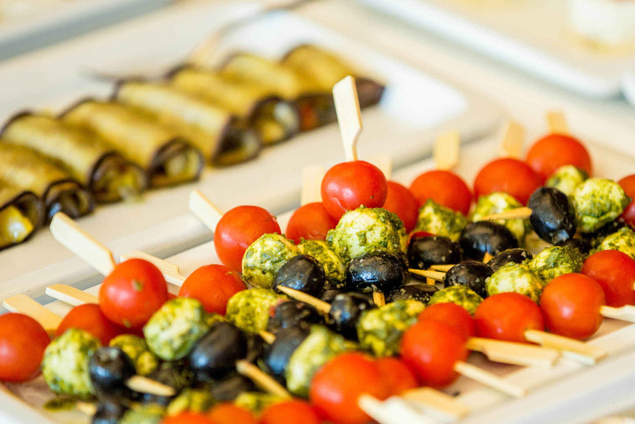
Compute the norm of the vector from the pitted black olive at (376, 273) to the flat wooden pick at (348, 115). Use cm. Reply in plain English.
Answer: Just about 6.8 centimetres.
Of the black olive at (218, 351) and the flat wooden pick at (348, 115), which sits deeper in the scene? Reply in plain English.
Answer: The flat wooden pick is more distant.
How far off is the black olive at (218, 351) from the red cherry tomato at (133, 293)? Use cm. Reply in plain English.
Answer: Estimated: 4.2 centimetres.
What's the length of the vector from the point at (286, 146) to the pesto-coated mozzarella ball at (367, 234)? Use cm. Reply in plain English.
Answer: Roughly 19.7 centimetres.
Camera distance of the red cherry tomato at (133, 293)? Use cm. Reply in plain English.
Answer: The camera is 34.2 centimetres from the red cherry tomato at (133, 293).
